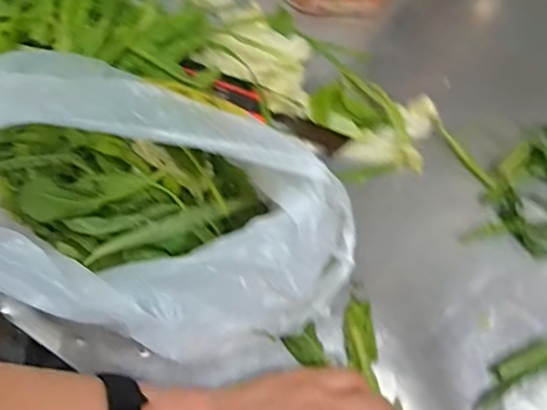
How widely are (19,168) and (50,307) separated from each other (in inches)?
4.97

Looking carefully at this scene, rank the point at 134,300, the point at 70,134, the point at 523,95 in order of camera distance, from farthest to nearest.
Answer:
the point at 523,95
the point at 70,134
the point at 134,300

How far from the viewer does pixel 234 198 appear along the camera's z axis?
1.478ft

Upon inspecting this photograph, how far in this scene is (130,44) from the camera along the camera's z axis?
477mm

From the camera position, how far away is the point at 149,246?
0.412 m

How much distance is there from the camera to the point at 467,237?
508 mm

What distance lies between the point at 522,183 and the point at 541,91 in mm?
612

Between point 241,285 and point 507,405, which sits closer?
point 241,285

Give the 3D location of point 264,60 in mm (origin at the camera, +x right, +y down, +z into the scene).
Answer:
(-8, -126, 517)

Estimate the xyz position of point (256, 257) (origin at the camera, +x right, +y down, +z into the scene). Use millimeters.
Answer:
(-11, 33, 371)

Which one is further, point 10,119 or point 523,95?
point 523,95

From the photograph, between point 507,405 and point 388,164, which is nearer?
point 507,405

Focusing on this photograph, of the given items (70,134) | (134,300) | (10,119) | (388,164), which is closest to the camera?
(10,119)

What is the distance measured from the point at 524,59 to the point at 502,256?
0.706 metres

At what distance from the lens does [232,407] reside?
378 mm

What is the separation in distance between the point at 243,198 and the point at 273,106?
0.091m

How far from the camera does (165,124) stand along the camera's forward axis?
335 millimetres

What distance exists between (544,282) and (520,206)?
0.064 meters

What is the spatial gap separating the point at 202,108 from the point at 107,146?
101mm

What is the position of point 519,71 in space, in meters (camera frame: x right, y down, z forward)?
(0.421, -0.231, 1.082)

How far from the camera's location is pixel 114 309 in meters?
0.356

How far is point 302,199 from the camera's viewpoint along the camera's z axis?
0.376 m

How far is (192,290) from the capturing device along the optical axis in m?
0.369
